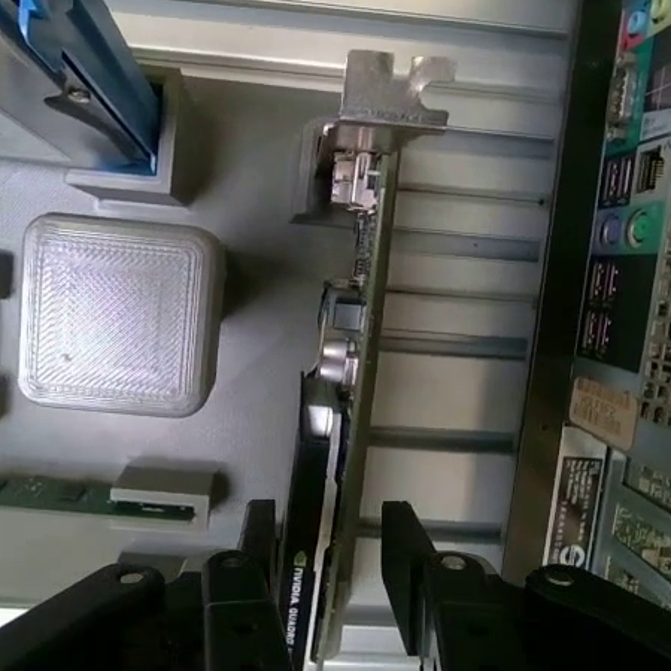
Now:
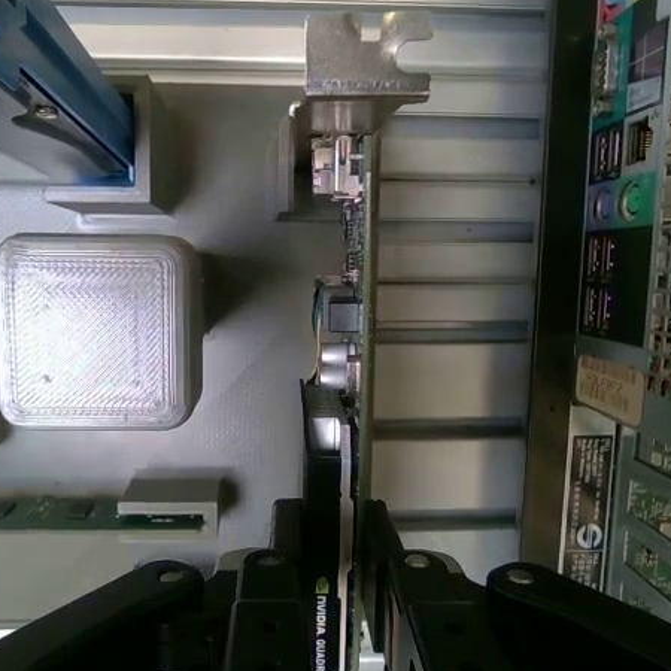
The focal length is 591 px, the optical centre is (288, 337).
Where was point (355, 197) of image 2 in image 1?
[369, 209]
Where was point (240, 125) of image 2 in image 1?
[261, 125]
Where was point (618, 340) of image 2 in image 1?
[614, 365]
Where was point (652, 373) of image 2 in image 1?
[646, 399]
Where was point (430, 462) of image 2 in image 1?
[419, 472]
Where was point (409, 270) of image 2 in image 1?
[415, 280]
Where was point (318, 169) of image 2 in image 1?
[338, 179]
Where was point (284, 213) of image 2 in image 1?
[300, 216]
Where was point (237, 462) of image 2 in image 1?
[232, 458]
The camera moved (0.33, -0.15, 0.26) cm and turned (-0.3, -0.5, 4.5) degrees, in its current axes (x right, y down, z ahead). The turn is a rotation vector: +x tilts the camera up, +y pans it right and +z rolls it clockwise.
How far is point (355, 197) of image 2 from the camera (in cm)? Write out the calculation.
Same point in image 1: (369, 209)
Lens distortion: small
With the camera's turn undone = (369, 209) rotated by (0.3, 0.5, -4.5) degrees = (364, 199)
Shift in x = 364 - 355 = 9 px, too small to triangulate
Depth by eye ≈ 14.9 cm
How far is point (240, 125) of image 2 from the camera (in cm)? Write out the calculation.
Same point in image 1: (261, 125)
Lens distortion: small
With the camera's turn undone = (261, 125) rotated by (0.3, 0.5, -4.5) degrees = (249, 124)
Shift in x = 249 - 240 = 9 px, too small to triangulate
Depth by eye ≈ 21.3 cm
